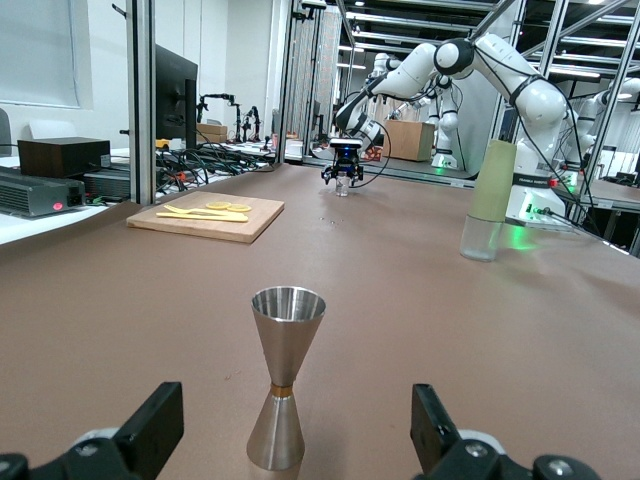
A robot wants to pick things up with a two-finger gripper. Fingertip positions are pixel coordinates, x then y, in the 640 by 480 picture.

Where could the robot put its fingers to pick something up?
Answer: [[231, 338], [337, 347]]

